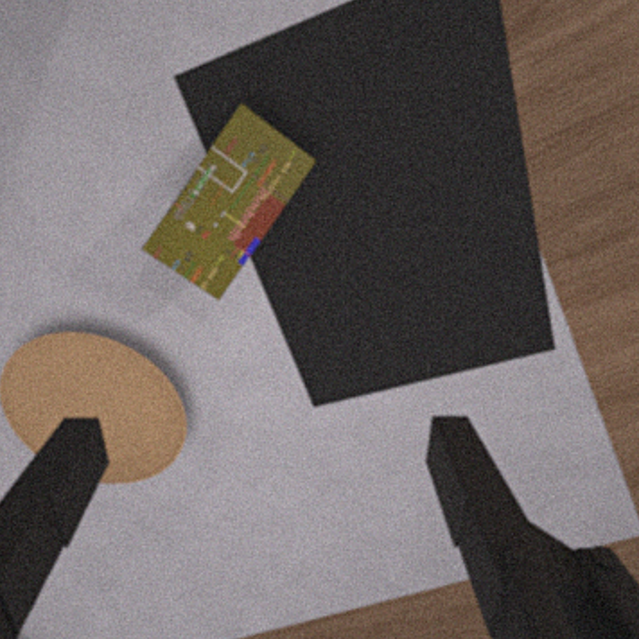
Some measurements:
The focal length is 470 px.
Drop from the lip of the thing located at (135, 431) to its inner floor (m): 0.014 meters
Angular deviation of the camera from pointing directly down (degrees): 28°
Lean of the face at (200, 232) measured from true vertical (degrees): 68°
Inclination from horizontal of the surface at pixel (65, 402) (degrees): 0°
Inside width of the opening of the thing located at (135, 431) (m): 0.227 meters
